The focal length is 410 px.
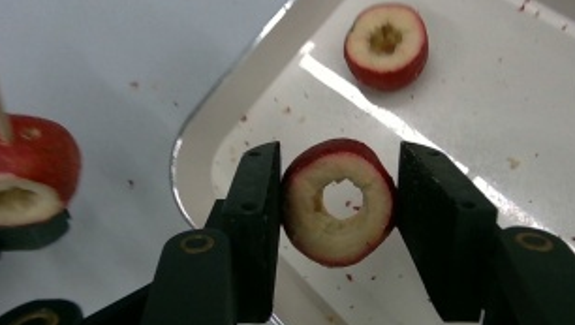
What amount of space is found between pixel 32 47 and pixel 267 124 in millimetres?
151

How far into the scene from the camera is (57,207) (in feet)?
0.364

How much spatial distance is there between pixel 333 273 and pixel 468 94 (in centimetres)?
7.9

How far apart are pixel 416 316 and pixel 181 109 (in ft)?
0.415

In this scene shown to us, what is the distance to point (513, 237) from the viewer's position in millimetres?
65

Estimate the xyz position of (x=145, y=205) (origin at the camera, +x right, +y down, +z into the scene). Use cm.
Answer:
(-6.1, 1.9, 18.0)

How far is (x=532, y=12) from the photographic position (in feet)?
0.458

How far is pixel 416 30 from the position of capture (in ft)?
0.437

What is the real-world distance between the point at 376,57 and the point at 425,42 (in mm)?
17

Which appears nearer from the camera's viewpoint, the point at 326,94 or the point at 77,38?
the point at 326,94

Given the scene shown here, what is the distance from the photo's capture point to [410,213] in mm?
89

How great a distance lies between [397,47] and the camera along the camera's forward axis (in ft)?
0.443

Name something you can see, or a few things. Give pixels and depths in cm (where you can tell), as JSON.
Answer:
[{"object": "cored red fruit ring", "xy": [339, 201]}, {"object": "skewered fruit", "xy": [10, 170], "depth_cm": 9.9}, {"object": "tray", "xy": [517, 111], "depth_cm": 13.4}]

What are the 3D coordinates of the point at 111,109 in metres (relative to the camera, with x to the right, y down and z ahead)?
(-0.083, -0.025, 0.197)

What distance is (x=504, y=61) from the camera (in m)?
0.139

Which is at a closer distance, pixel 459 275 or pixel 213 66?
pixel 459 275

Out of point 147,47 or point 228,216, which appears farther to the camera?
point 147,47

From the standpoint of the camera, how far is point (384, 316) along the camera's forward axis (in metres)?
0.137
